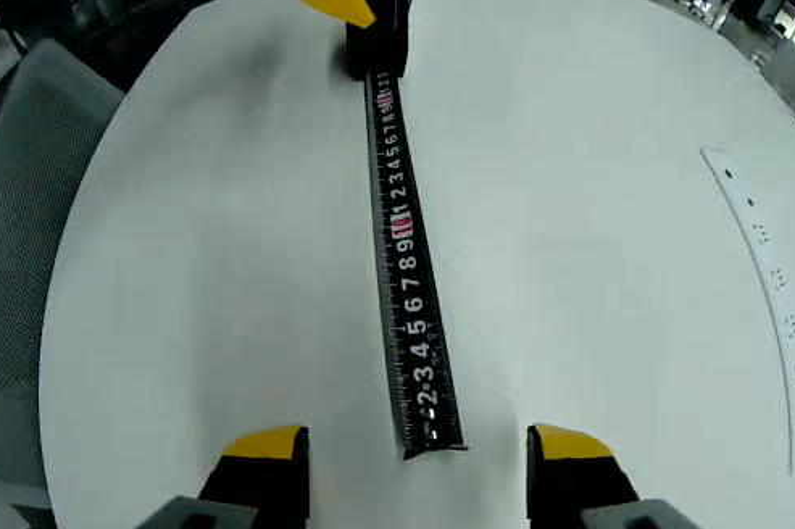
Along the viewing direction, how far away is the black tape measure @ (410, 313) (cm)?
The camera is 14.4 cm from the black tape measure @ (410, 313).

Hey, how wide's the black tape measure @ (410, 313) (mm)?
Around 26 mm, I'd say.

